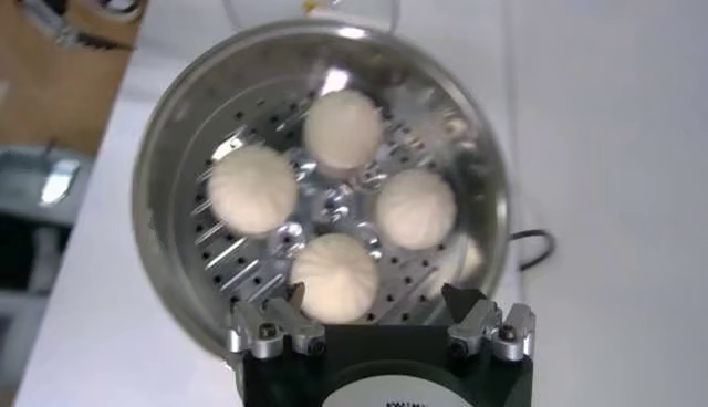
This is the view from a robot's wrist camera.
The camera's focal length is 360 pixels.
Input: The point at (87,346) — depth (centimeters)? Number only.
Output: 39.9
Input: Distance, the point at (117,240) to the point at (47,128) (centimeters)? Number only.
Output: 106.1
Input: Compare the depth of the point at (517,32) and the point at (280,361); which is closer to the camera?
Output: point at (280,361)
Input: How do the point at (117,240) and the point at (545,149) compare, which is closer to the camera?
Output: point at (117,240)
Input: What's the distance to the point at (47,128) from the camera position (centimeters)? Number only.
Output: 116.3
Input: Quick one: depth of the point at (204,186) (centimeters)? Number only.
Output: 33.0
Input: So how far is the point at (204,186) from the point at (545,149) (centimeters)? Number only.
Output: 53.9
Input: How far off is the point at (517,32) from the point at (87,346) (centimeters)? Number only.
Output: 82.1
